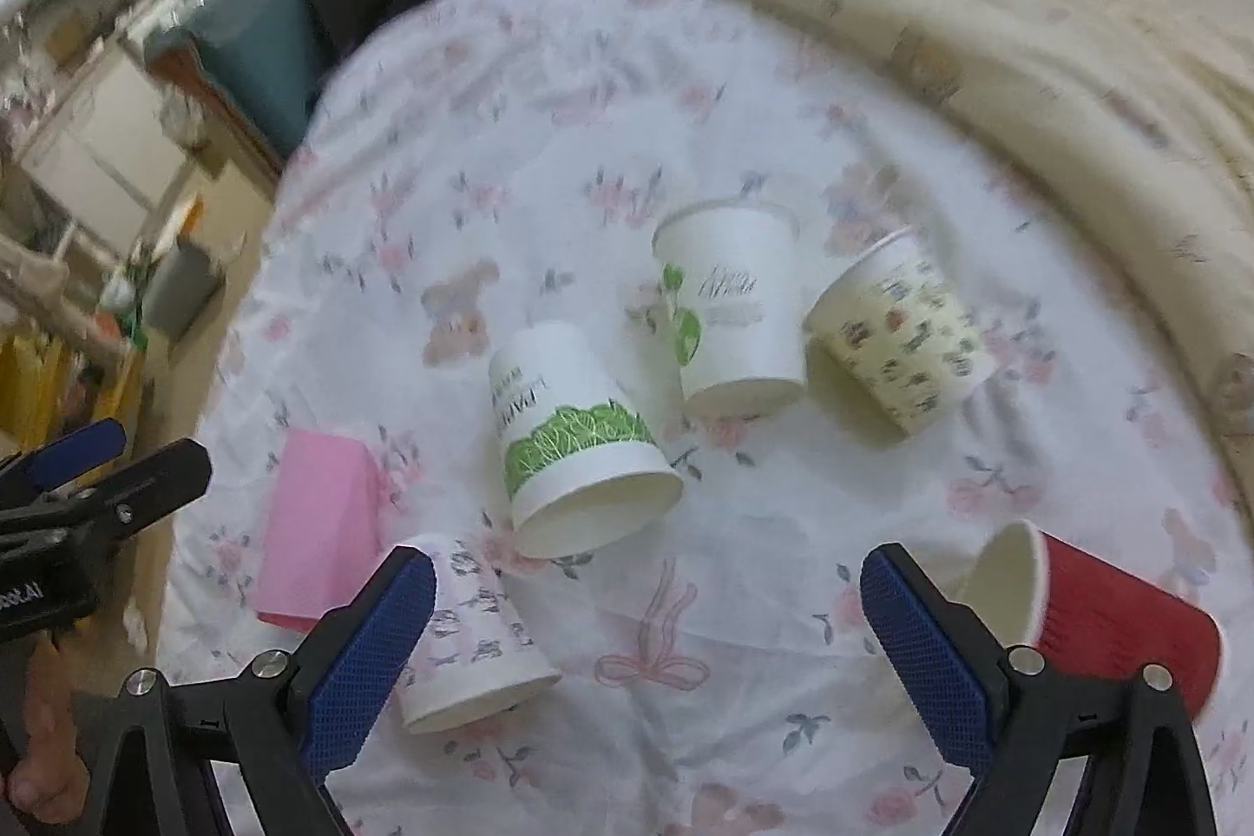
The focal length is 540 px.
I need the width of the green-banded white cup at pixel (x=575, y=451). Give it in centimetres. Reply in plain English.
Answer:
From the image, the width of the green-banded white cup at pixel (x=575, y=451) is estimated at 5.8 cm.
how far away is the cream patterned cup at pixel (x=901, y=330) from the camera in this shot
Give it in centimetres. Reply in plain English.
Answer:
The camera is separated from the cream patterned cup at pixel (x=901, y=330) by 19.5 cm.
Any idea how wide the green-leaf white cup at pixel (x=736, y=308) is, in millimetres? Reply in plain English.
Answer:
To grasp the green-leaf white cup at pixel (x=736, y=308), the gripper must open about 56 mm.
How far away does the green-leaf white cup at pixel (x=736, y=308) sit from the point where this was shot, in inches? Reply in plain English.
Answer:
The z-distance from the camera to the green-leaf white cup at pixel (x=736, y=308) is 8.2 in.
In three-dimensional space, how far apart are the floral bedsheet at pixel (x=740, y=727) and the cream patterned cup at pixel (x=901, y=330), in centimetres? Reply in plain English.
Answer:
Measured point to point, the floral bedsheet at pixel (x=740, y=727) and the cream patterned cup at pixel (x=901, y=330) are 17.6 cm apart.
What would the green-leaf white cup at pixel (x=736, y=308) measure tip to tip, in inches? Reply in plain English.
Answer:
The object referred to as the green-leaf white cup at pixel (x=736, y=308) is roughly 3.8 in long.
